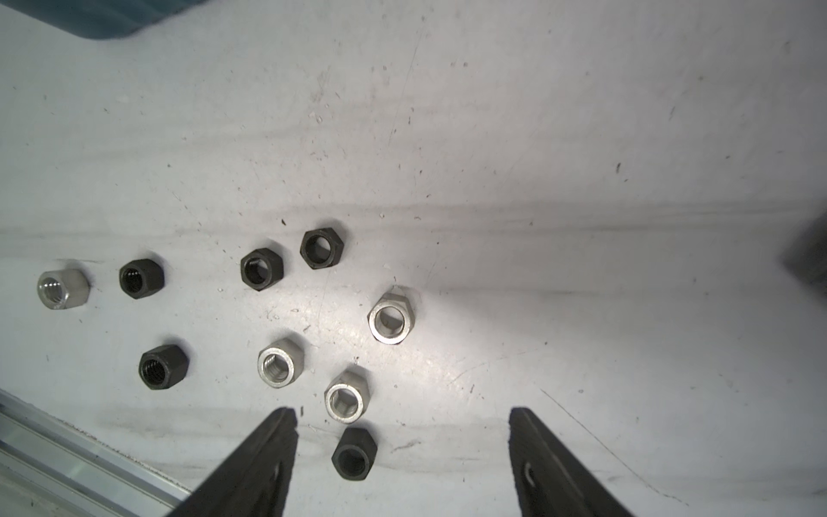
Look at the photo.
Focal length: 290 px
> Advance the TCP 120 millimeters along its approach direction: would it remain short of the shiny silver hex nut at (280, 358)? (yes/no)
No.
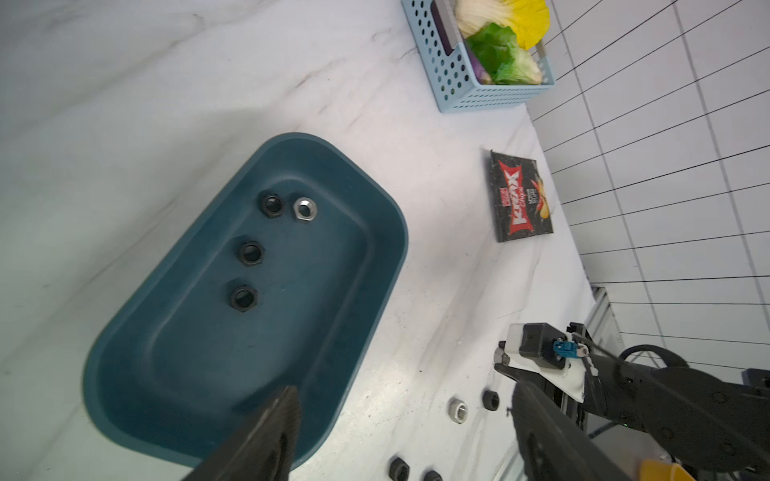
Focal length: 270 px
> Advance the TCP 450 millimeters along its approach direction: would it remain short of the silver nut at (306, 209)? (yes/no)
No.
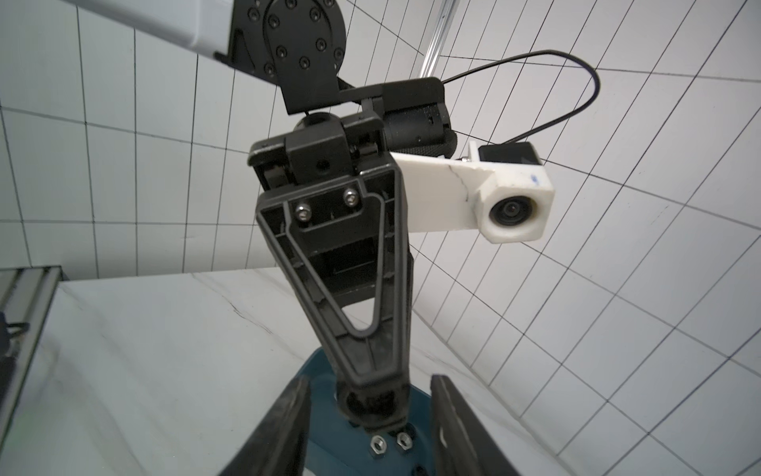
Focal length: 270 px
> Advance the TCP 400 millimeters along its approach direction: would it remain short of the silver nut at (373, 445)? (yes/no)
No.
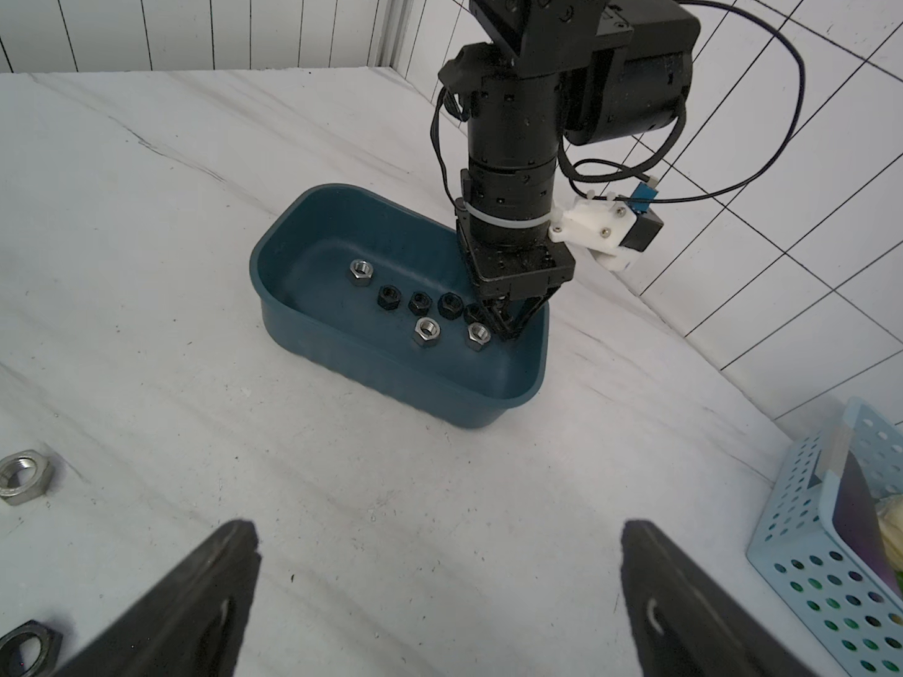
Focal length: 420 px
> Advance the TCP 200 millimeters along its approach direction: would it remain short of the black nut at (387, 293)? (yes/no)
Yes.
